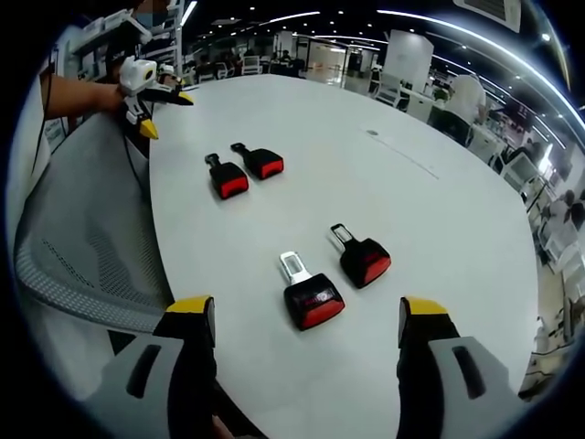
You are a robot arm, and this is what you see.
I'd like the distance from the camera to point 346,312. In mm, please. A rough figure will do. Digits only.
194
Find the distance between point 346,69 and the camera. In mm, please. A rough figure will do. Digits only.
4139
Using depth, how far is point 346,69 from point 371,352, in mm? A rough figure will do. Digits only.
6012
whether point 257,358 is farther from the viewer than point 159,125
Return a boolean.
False
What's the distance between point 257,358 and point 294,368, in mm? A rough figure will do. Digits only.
38
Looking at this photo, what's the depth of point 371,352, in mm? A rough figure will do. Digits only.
161
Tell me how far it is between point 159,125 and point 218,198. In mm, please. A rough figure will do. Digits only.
603
